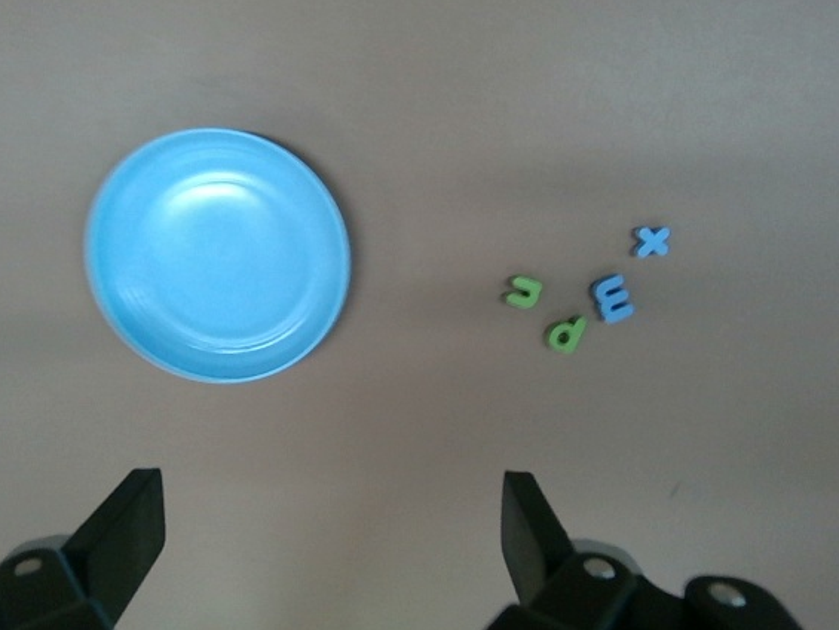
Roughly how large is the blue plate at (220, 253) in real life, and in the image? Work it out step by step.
Real span ≈ 20.1 cm
Opposite edges: (85, 256), (349, 256)
Span in the image = 349 − 85 = 264 px
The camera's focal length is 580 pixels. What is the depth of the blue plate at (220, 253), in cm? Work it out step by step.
Distance from the camera = focal length × real span ÷ span in the image = 580 × 20.1 ÷ 264 = 44.2 cm
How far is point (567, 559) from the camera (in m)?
0.112
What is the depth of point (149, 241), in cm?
45.5
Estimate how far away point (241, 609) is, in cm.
55.5
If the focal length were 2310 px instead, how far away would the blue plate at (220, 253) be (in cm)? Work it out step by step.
Distance from the camera = focal length × real span ÷ span in the image = 2310 × 20.1 ÷ 264 = 175.9 cm
